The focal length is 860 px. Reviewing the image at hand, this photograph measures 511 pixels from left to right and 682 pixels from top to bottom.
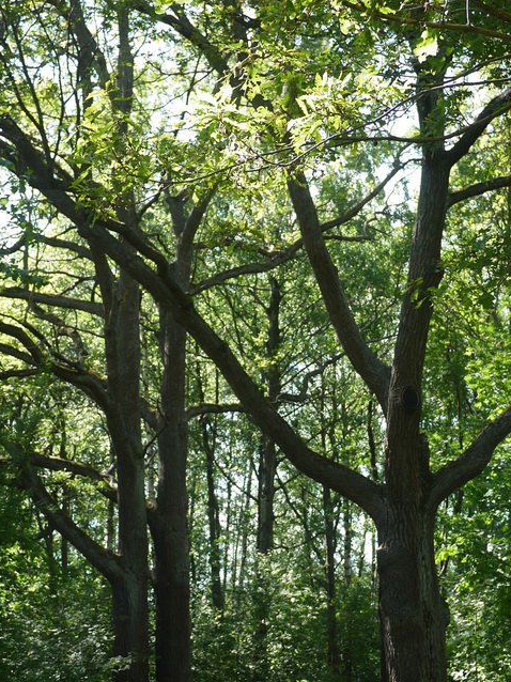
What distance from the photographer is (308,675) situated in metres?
20.1

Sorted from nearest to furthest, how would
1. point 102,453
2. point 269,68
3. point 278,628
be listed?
point 269,68 → point 278,628 → point 102,453

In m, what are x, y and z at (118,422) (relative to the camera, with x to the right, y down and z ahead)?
(-2.03, 1.22, 12.97)

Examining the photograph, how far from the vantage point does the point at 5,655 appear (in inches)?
353

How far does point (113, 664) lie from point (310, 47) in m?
7.84

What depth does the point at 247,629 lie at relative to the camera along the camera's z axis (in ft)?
61.6

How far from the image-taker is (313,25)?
5638mm

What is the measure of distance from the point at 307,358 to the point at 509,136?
15346mm

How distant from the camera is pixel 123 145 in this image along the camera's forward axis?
6.62m

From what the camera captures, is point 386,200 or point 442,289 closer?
point 442,289

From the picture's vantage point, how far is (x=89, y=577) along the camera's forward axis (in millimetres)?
21280

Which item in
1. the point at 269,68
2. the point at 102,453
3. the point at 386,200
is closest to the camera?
the point at 269,68

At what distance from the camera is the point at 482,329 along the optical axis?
1782cm

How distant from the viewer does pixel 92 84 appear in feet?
39.0

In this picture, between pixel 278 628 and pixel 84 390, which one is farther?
pixel 278 628

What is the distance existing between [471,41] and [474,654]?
10153 mm

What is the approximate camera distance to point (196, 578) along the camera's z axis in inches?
1275

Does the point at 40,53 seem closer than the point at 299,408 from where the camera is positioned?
Yes

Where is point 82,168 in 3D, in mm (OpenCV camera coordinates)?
(-1453, -1458, 7470)

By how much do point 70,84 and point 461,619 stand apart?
9890 millimetres

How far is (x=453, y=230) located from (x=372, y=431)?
11.0 m

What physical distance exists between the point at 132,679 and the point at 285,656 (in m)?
6.42

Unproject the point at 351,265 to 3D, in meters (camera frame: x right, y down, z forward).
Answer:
(2.62, -2.05, 23.47)
